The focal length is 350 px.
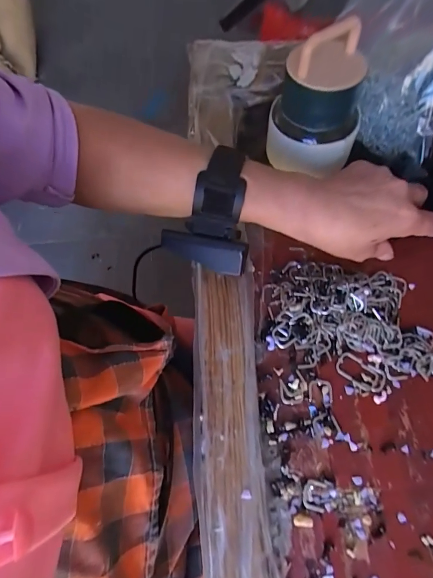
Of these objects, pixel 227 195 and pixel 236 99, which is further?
pixel 236 99

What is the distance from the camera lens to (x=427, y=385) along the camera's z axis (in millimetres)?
281

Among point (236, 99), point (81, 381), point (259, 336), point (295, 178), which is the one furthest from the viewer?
point (236, 99)

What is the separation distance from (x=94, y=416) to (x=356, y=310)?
22.3cm

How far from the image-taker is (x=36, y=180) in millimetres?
226

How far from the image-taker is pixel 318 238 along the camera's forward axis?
0.26 meters

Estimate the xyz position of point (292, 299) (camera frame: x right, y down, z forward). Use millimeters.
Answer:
(67, 9, 309)

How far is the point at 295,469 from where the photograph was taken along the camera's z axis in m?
0.26

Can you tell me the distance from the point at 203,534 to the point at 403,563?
0.14m

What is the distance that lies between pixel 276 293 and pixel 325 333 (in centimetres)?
5.4

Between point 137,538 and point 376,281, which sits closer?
point 137,538

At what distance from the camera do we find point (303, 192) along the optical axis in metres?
0.26

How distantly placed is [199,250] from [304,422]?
0.16 meters

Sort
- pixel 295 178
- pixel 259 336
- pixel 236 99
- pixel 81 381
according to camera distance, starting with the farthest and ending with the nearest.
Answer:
1. pixel 236 99
2. pixel 259 336
3. pixel 295 178
4. pixel 81 381

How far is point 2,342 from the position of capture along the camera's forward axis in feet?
0.44

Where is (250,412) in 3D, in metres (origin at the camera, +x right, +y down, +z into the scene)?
(0.025, 0.092, 0.263)

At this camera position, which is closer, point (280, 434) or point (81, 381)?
point (81, 381)

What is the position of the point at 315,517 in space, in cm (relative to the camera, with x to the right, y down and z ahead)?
(7.0, 16.2, 24.8)

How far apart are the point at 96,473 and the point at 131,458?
0.112ft

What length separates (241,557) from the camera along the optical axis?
0.23 meters

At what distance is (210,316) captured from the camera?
29.3 centimetres

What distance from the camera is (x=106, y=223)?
1.12 metres

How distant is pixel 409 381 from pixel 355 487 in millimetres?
93
